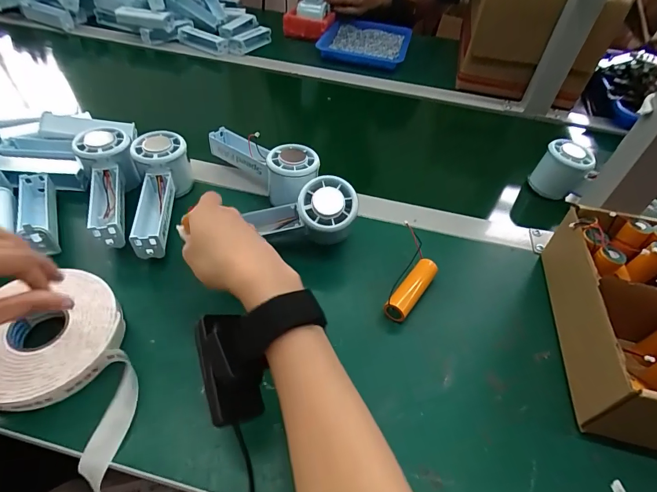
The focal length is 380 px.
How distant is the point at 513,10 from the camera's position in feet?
1.884

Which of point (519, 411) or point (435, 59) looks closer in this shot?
point (519, 411)

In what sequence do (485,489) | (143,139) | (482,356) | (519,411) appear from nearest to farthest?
(485,489), (519,411), (482,356), (143,139)

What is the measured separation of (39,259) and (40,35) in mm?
772

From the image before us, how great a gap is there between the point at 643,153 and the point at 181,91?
835 mm

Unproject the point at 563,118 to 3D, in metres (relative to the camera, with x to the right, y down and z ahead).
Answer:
(0.413, -0.225, 0.666)

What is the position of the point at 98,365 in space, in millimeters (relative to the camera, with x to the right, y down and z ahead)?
(-180, 94, 297)

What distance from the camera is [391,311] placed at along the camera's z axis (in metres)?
0.346

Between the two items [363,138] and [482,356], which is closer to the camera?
[482,356]

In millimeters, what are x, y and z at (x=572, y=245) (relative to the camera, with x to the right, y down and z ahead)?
(230, 0, 356)

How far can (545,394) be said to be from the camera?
31.5cm

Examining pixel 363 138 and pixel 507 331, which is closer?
pixel 507 331

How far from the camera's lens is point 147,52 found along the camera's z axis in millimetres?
757

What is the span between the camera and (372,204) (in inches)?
18.26

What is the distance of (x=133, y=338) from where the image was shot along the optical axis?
326mm

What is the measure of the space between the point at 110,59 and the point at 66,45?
7.9 centimetres

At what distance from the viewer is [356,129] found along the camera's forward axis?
1.184 metres

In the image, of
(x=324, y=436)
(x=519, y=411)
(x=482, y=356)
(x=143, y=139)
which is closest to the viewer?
(x=324, y=436)

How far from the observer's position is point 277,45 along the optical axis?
790 millimetres

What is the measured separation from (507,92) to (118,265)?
0.677m

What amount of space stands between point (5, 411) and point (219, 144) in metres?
0.327

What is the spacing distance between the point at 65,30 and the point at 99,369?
0.799 metres

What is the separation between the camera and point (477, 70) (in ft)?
2.180
